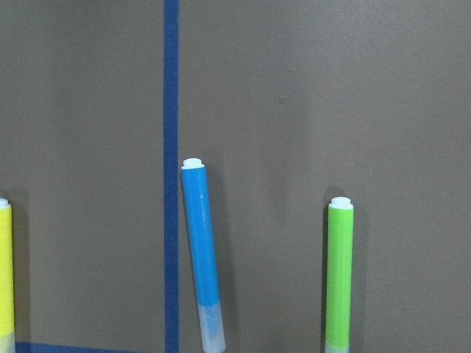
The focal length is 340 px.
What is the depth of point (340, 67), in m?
0.22
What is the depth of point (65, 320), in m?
0.25
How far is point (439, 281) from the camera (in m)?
0.23
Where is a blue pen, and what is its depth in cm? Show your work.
Location: (193, 170)
Endpoints: (191, 257), (214, 254)
Span in pixels = sqrt((214 - 191)**2 + (257 - 254)**2) = 23 px
True span ~ 1.6 cm
Distance from the camera = focal length * true span / span in pixels = 340 * 1.6 / 23 = 23.7 cm
